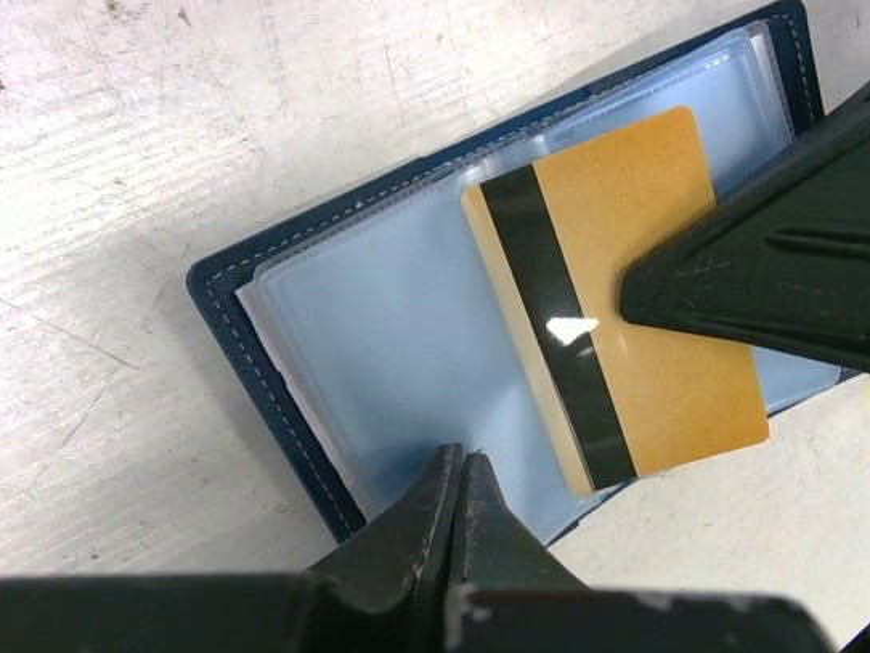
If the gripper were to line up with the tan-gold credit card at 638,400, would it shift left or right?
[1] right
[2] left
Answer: 1
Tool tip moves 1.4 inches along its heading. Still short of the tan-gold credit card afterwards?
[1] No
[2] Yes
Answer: 1
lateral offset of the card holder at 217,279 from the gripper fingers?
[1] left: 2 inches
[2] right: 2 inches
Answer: 1
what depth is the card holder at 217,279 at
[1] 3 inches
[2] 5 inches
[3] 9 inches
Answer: 2
